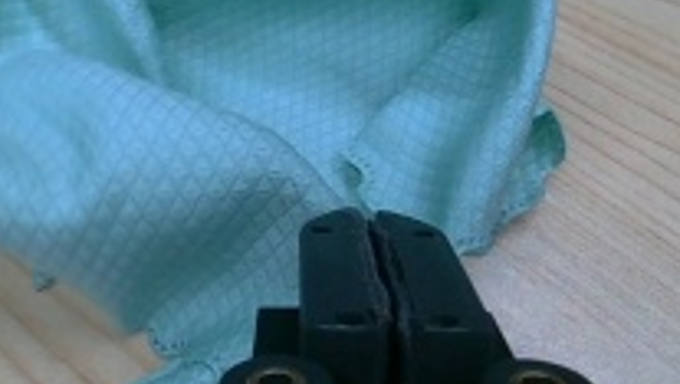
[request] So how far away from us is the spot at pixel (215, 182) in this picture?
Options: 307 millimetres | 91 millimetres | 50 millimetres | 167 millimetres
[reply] 91 millimetres
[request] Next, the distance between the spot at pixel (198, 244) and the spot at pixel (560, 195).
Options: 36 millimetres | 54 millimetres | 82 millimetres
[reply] 82 millimetres
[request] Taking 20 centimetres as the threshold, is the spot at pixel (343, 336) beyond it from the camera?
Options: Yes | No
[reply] No
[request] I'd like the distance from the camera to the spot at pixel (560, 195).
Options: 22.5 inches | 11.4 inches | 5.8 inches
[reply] 5.8 inches
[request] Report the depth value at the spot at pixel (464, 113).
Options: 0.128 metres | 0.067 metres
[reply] 0.128 metres
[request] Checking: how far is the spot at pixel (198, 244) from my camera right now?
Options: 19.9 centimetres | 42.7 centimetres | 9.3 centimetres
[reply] 9.3 centimetres
